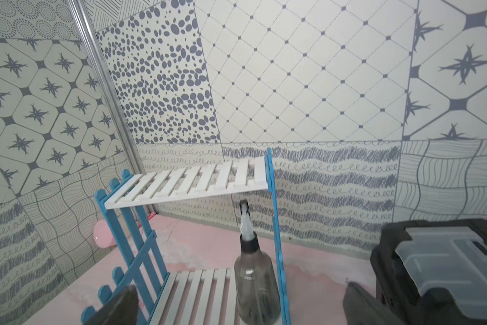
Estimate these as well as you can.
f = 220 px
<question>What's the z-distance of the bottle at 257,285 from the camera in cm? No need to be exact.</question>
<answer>In this image, the depth of the bottle at 257,285 is roughly 37 cm.</answer>
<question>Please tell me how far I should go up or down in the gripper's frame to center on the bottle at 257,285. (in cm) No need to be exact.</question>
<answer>For the arm to point straight at the bottle at 257,285, its up/down shift in the gripper's own frame is 24 cm down.</answer>
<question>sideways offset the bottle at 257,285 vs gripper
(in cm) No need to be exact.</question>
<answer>The lateral offset of the bottle at 257,285 from the gripper fingertips is 3 cm to the right.</answer>
